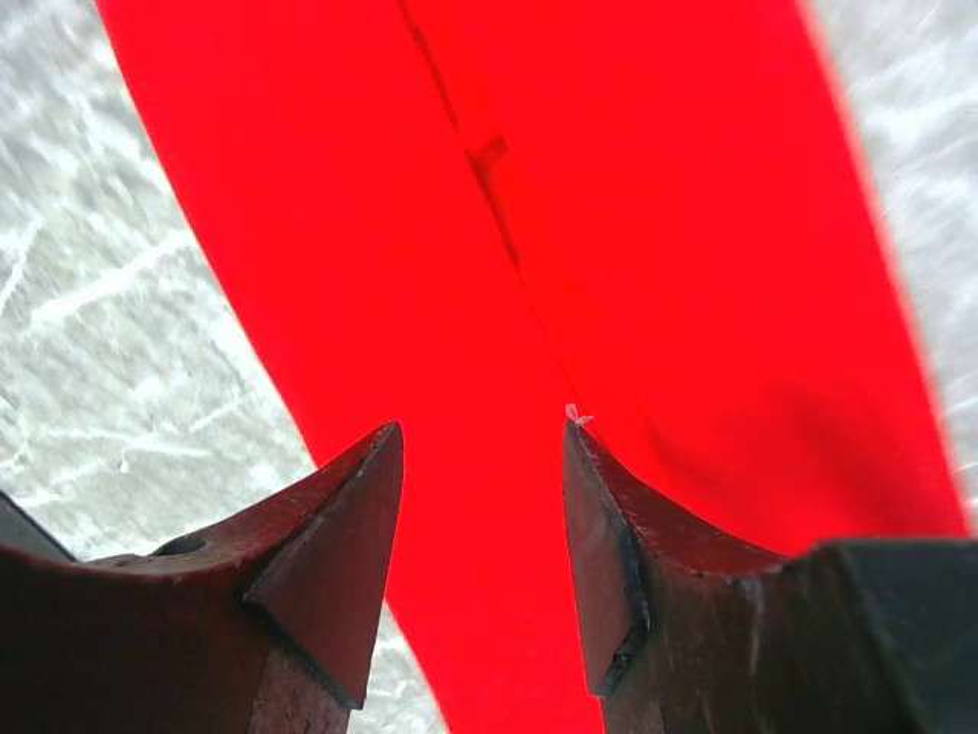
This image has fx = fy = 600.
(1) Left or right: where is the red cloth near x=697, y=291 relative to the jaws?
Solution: right
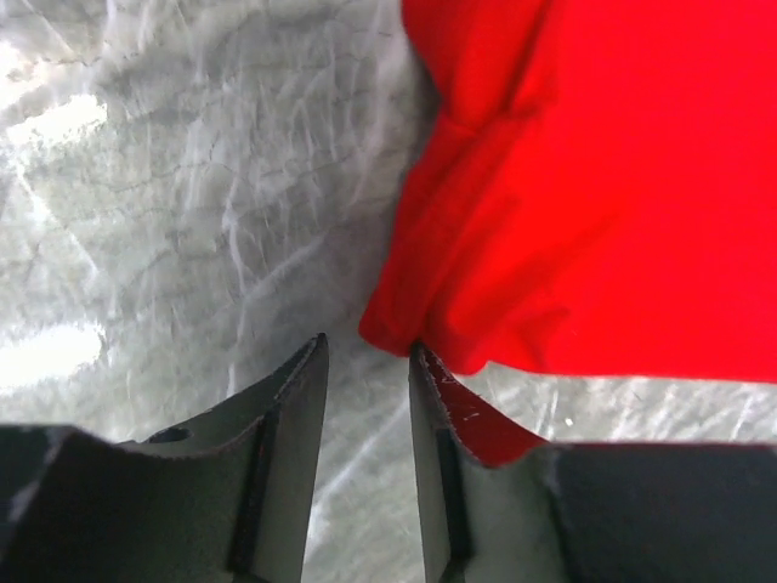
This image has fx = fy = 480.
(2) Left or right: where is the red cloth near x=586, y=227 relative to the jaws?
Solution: right
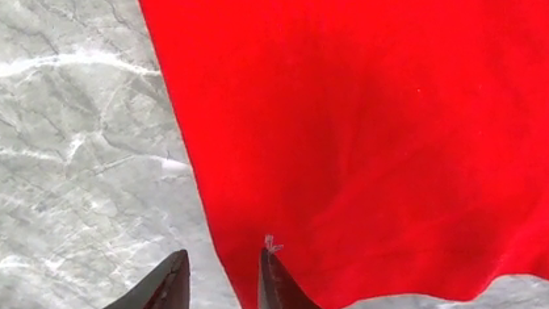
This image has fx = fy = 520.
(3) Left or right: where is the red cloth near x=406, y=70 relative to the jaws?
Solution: right
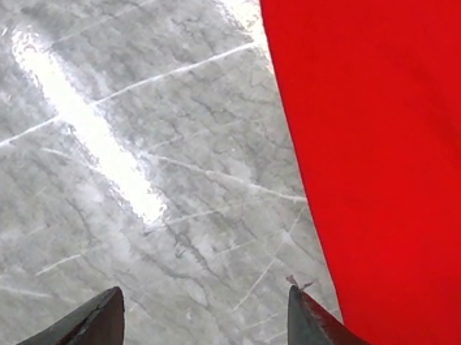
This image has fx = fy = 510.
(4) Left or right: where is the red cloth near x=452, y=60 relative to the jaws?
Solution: right
